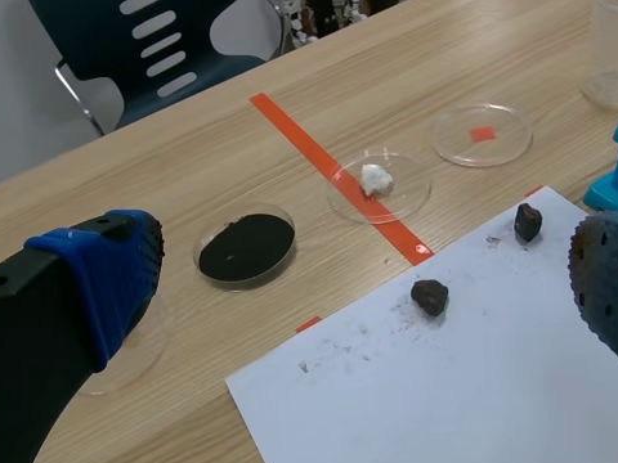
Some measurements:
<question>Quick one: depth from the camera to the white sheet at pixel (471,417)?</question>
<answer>~30.0 centimeters.</answer>
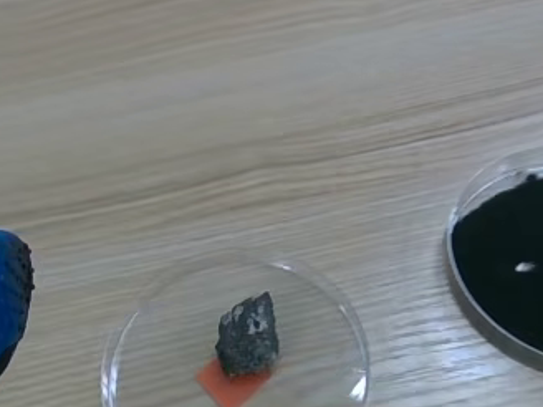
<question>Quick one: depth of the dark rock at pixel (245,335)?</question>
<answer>~20.6 centimeters.</answer>
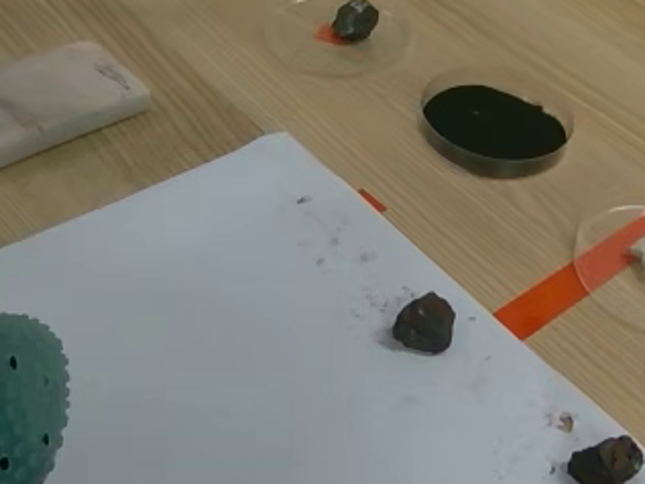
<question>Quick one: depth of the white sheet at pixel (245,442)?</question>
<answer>~31.9 centimeters.</answer>
